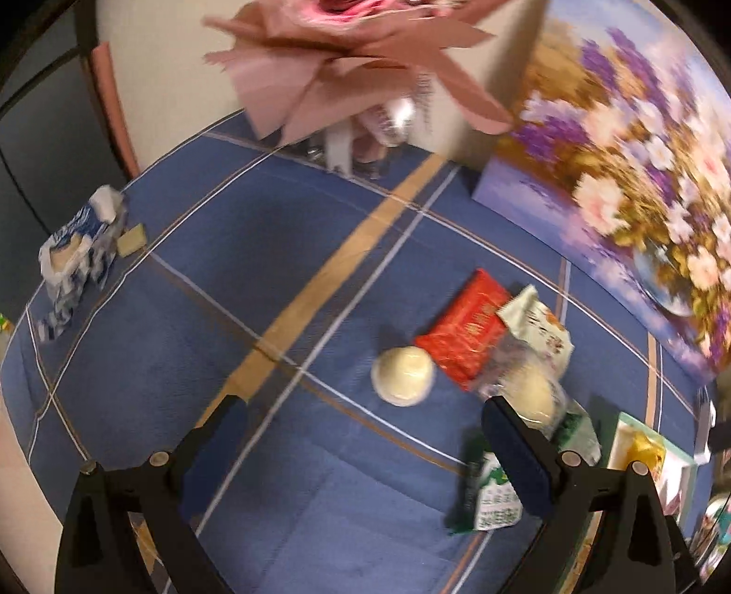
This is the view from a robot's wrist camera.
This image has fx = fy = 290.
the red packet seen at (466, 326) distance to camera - 24 cm.
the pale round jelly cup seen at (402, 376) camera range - 19 cm.
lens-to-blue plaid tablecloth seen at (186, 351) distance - 21 cm.
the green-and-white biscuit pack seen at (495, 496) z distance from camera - 15 cm.
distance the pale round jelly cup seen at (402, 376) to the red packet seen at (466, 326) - 8 cm.
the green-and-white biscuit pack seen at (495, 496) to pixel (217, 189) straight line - 43 cm.
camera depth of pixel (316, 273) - 26 cm.
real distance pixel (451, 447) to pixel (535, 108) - 36 cm.
